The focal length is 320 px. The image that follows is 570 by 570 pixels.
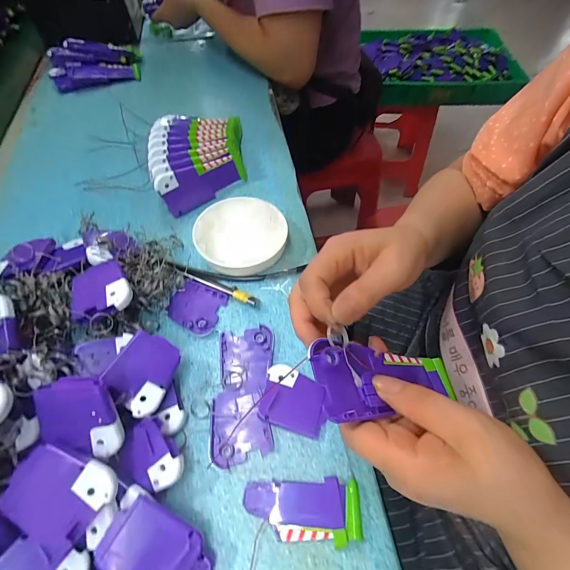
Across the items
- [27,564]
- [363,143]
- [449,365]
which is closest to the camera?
[27,564]

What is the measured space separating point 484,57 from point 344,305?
132.5 centimetres

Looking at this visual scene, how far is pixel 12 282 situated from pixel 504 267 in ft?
1.437

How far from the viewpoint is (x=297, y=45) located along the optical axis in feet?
1.742

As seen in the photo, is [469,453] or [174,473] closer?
[469,453]

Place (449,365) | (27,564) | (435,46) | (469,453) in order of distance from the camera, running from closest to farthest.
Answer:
(469,453) → (27,564) → (449,365) → (435,46)

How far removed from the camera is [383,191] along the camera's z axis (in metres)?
1.362

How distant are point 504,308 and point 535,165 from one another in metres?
0.129

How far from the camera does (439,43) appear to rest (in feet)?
3.674

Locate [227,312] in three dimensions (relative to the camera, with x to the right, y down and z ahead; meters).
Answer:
(-0.062, 0.029, 0.340)

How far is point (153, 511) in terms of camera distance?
22.1 cm

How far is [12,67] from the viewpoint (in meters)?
0.655

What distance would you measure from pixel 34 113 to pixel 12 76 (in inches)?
8.70

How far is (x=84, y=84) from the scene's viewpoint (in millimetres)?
548

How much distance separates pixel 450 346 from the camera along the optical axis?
1.029 feet

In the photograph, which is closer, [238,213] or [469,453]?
[469,453]

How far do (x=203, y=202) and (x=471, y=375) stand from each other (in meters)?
0.366

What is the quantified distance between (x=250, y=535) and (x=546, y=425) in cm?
22.7

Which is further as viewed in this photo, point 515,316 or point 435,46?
point 435,46

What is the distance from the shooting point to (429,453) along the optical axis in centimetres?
17.4

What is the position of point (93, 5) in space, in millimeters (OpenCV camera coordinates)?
(-373, -545, 615)

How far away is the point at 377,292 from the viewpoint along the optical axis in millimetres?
220

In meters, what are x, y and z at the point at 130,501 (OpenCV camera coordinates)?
(-0.114, 0.160, 0.233)
